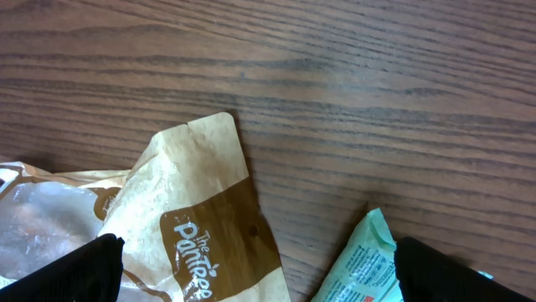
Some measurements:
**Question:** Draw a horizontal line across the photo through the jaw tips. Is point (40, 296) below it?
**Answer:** Yes.

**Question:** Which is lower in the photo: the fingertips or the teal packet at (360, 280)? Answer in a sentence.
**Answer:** The teal packet at (360, 280) is lower in the photo.

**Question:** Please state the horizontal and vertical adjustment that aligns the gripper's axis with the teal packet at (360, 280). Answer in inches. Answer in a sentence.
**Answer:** Go 2.2 inches to the right and 2.5 inches down.

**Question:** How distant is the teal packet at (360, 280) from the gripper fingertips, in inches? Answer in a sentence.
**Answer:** The gap is 3.7 inches.

